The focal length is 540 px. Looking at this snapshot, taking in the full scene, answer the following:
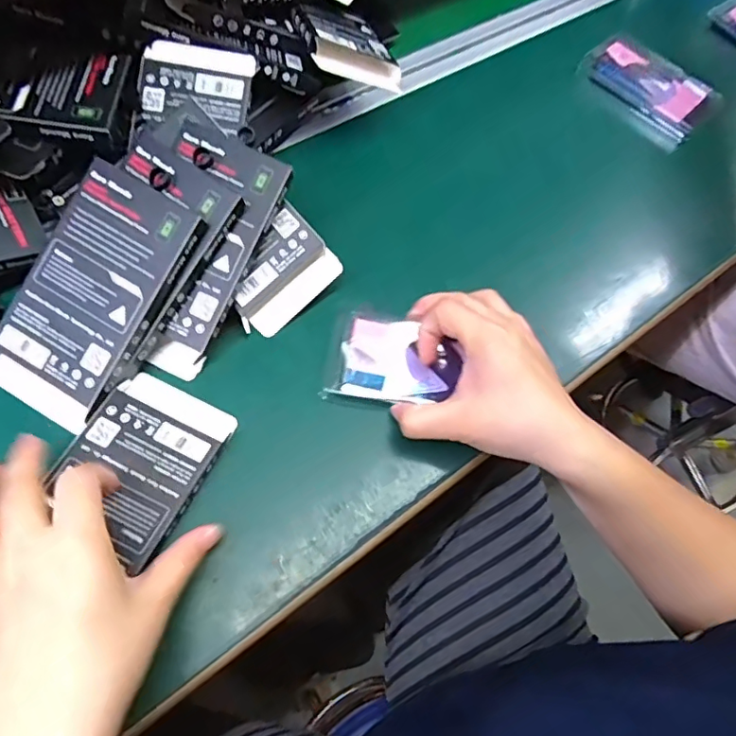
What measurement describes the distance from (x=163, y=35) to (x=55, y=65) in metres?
0.077

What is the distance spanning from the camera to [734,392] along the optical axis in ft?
2.276

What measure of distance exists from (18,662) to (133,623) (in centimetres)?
4.6

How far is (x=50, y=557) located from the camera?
0.756 feet

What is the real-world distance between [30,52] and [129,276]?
189 mm

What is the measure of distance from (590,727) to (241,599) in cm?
18.7

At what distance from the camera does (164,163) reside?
347 millimetres

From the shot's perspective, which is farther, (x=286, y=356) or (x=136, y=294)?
(x=286, y=356)

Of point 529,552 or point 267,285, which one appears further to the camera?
point 529,552

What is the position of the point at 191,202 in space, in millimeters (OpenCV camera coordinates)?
(-111, -102, 342)

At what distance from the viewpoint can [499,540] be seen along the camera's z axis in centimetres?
48.3

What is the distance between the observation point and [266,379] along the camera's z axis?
0.369 meters

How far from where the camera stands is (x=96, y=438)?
12.42 inches

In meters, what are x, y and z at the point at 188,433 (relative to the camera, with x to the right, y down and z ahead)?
(-0.111, 0.041, 0.326)

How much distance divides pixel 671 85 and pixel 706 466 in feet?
2.903

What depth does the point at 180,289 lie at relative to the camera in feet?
1.108

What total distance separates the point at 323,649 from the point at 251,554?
2.330 feet

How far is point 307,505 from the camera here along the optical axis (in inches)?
12.96

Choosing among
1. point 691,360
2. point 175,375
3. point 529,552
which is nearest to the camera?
point 175,375

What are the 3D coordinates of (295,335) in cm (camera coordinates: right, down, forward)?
(-5.2, -2.2, 38.3)

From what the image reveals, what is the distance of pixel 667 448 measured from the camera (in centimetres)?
108.5

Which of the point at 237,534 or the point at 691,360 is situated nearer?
the point at 237,534

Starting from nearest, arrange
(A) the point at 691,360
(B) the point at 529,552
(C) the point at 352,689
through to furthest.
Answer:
(B) the point at 529,552 < (A) the point at 691,360 < (C) the point at 352,689
